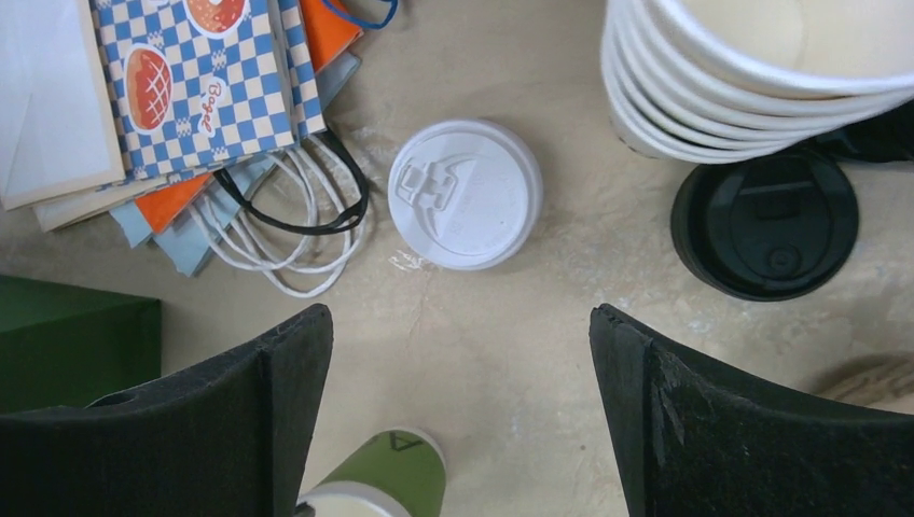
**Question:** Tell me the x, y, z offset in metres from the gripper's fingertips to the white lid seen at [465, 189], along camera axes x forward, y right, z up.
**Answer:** 0.118, 0.001, 0.059

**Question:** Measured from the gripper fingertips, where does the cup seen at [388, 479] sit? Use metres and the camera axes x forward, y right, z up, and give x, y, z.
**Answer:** 0.121, -0.043, -0.109

